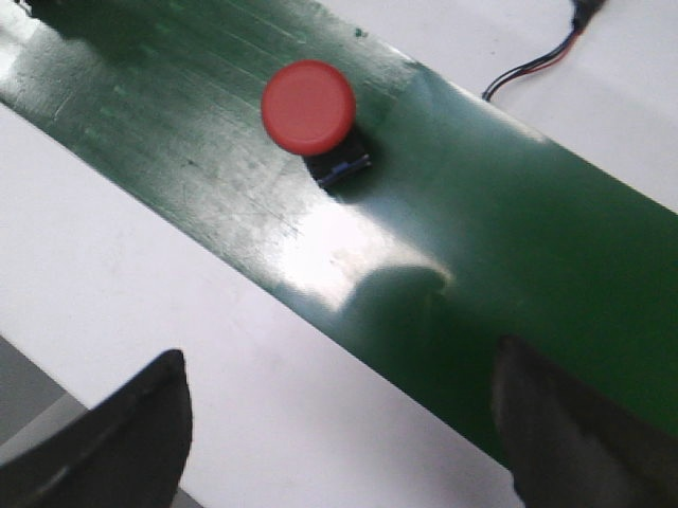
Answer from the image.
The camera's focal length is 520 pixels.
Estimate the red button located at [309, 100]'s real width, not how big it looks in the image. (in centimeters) The real width of the red button located at [309, 100] is roughly 3.5 cm.
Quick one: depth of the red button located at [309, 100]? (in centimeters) The red button located at [309, 100] sits 19.0 cm from the camera.
